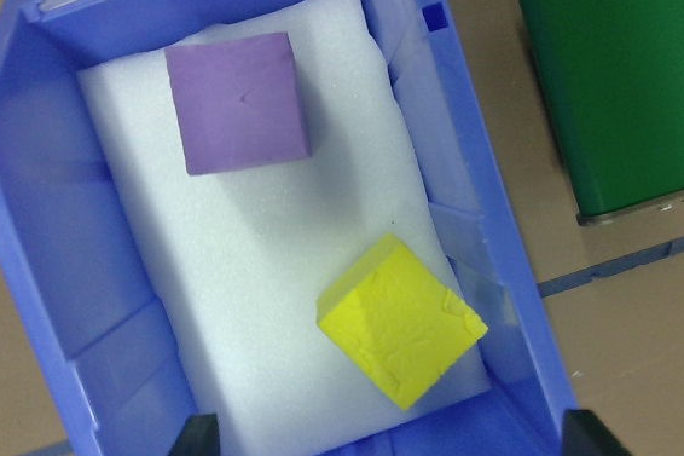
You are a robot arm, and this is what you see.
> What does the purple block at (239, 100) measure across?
Probably around 57 millimetres.
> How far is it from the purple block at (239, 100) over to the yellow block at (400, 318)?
They're about 129 millimetres apart.
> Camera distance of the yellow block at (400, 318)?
I'd estimate 271 millimetres.
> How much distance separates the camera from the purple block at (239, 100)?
I'd say 263 millimetres.
